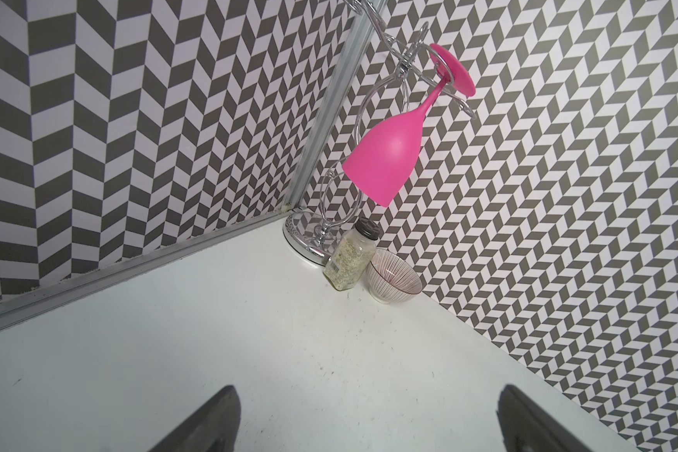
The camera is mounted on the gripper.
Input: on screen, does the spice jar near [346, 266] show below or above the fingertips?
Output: above
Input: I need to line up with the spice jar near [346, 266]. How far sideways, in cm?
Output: left by 2.3 centimetres
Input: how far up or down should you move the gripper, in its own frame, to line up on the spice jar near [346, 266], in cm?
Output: down by 12.0 centimetres
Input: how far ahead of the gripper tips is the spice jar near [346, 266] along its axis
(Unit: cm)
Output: 30.3 centimetres
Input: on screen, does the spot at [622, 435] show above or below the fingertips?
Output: below
